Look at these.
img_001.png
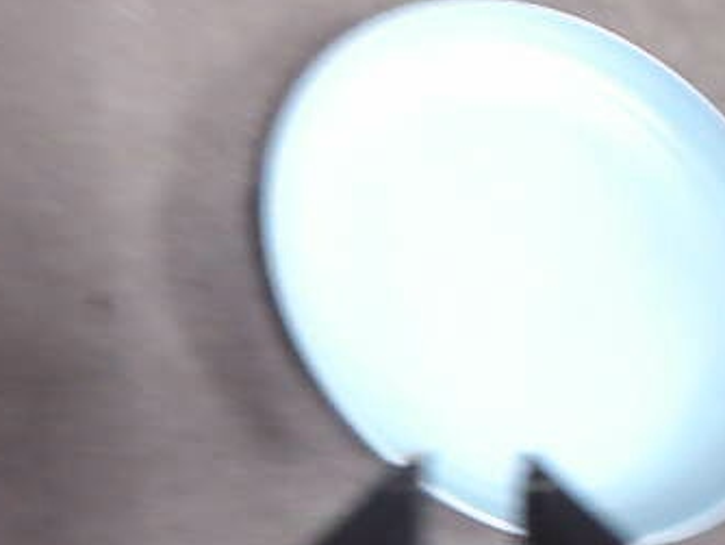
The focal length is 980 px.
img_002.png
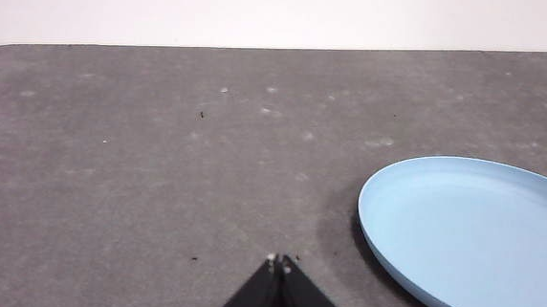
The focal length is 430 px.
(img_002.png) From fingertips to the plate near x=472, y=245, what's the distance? 9.7 inches
